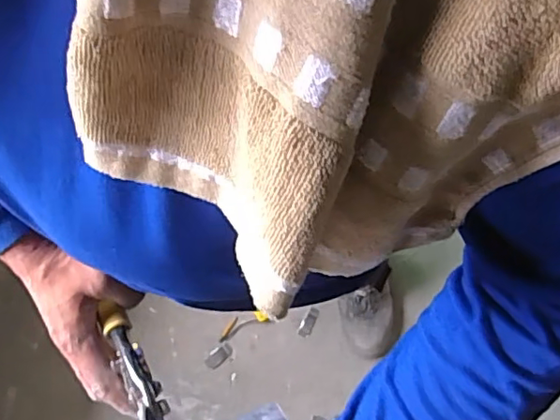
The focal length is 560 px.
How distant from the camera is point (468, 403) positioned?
0.300 m

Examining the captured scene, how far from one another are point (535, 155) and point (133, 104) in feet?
0.523

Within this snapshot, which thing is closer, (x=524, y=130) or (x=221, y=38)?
(x=221, y=38)

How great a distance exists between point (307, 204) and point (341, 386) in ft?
3.893

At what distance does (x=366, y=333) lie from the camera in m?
1.301

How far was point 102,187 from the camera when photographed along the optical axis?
0.969 ft

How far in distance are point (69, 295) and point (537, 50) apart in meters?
0.391

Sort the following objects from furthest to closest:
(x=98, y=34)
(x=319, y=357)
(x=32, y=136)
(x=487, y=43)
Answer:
(x=319, y=357) → (x=32, y=136) → (x=98, y=34) → (x=487, y=43)

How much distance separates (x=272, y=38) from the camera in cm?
17.5

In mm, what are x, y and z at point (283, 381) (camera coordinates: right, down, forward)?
(9, 401, 1322)

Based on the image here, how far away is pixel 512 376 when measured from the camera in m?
0.289

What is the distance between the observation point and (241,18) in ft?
0.598

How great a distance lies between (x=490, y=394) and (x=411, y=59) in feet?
0.655

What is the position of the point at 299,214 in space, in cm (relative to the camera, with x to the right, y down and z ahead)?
(0.7, 0.1, 19.5)

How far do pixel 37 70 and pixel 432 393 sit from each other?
0.838ft

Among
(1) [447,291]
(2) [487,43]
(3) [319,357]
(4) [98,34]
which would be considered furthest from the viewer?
(3) [319,357]

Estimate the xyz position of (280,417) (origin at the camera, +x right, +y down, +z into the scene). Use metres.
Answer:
(0.000, 0.138, 0.376)

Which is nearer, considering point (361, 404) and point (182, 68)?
point (182, 68)

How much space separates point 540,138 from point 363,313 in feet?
3.659

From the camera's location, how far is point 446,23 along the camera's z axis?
0.167 meters

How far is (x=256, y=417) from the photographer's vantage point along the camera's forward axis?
37.8cm

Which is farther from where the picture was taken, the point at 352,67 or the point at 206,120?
the point at 206,120

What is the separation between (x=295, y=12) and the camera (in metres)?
0.166
